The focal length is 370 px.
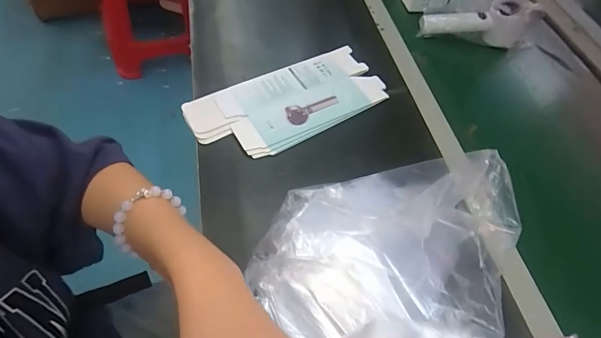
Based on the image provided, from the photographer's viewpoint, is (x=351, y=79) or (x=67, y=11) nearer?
(x=351, y=79)

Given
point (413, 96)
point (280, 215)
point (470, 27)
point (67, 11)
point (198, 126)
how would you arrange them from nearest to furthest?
point (280, 215)
point (198, 126)
point (413, 96)
point (470, 27)
point (67, 11)

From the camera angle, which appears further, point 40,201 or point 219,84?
point 219,84

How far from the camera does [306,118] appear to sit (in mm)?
485

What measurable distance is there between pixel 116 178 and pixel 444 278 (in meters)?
0.329

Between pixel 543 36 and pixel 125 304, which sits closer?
pixel 125 304

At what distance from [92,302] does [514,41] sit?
72.8cm

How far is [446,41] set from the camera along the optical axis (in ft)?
1.999

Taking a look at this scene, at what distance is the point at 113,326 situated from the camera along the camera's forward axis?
0.448 m

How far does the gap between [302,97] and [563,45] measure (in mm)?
476

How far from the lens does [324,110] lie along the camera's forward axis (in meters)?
0.494

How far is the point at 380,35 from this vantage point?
2.056 ft

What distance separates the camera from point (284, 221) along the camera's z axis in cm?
39.8

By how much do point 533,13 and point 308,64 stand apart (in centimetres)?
37.1

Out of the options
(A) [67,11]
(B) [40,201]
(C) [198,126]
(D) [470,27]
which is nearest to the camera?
(B) [40,201]

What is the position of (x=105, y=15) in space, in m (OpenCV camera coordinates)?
(-0.687, -0.539, 1.275)

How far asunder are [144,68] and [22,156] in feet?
4.078

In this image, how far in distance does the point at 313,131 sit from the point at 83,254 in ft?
0.973

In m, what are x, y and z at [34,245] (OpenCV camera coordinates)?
(-0.201, 0.058, 0.269)

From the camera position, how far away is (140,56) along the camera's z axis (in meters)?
1.349

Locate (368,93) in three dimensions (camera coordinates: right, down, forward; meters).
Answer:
(0.094, -0.106, 0.517)

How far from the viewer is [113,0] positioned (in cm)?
122.5

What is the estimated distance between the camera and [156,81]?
138.5 centimetres
